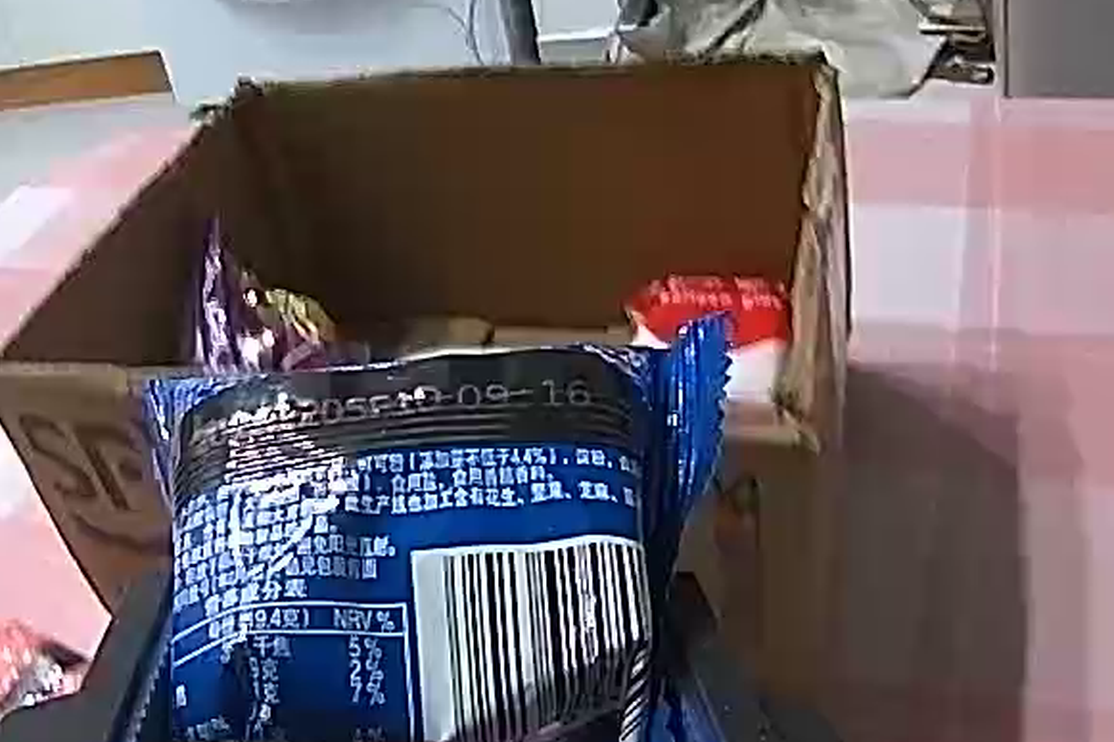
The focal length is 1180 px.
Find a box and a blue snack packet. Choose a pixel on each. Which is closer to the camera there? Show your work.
Box: at (532, 198), depth ~ 46.8 cm
Blue snack packet: at (426, 562), depth ~ 10.3 cm
Compare the depths: 10.3 < 46.8
Closer: blue snack packet
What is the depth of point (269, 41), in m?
2.456
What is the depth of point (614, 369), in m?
0.115
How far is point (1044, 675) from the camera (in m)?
0.313
